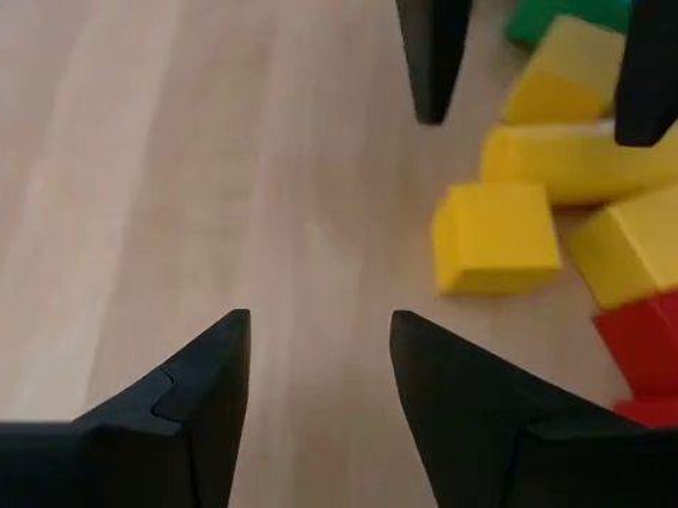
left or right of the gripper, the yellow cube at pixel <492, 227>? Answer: Relative to my fingers, the yellow cube at pixel <492, 227> is on my right.
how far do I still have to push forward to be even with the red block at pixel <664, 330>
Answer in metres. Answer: Moving straight along its axis, the tool tip reaches the level of the red block at pixel <664, 330> after 0.023 m.
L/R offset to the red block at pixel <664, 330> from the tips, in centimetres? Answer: Lining my fingers up with the red block at pixel <664, 330> takes a sideways move of 10.5 cm to the right.
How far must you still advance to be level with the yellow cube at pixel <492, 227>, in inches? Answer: The forward offset of the yellow cube at pixel <492, 227> from the gripper's fingertips along the gripper's axis is 1.7 in.
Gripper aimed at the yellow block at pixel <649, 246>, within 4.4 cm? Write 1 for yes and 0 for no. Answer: 0
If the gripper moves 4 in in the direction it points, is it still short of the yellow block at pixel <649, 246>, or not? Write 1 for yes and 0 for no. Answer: 0
